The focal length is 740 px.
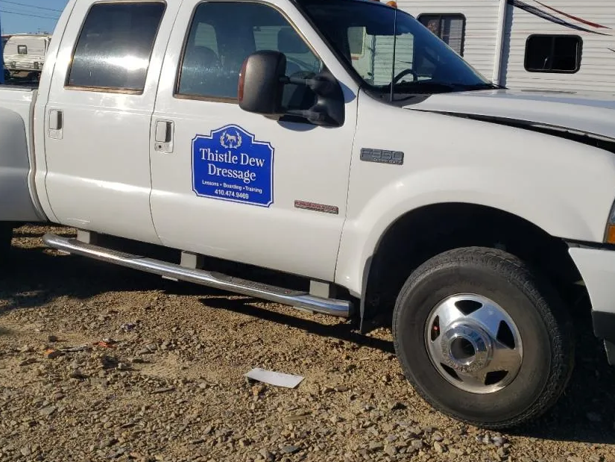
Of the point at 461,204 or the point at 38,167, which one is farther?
the point at 38,167

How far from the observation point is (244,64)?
3733 mm

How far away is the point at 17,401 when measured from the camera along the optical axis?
3.69 m

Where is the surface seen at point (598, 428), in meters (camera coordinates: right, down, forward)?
(1.39, 0.95, 3.58)

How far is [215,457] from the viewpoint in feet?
10.6

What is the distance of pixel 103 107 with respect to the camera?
460 centimetres

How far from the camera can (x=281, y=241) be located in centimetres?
400

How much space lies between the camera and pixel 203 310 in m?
5.09

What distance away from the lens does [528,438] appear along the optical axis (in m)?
3.48

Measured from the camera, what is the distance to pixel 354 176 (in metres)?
3.70

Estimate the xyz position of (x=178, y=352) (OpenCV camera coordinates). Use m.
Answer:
(-0.75, 0.71, 4.36)

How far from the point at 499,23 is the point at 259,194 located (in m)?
8.31

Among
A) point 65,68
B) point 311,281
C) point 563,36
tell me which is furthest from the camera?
point 563,36

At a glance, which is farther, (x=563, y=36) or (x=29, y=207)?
(x=563, y=36)

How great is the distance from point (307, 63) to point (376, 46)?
1.60 feet

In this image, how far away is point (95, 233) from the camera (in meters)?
5.02

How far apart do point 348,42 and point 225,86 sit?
74 cm

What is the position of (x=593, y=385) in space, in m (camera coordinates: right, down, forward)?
(1.54, 0.83, 4.01)

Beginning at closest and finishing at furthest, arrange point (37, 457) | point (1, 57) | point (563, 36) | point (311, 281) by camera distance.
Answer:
point (37, 457), point (311, 281), point (563, 36), point (1, 57)

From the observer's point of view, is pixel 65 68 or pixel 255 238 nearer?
pixel 255 238

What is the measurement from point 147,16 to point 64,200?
51.9 inches

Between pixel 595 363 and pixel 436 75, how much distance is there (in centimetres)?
190

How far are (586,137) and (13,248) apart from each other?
16.9ft
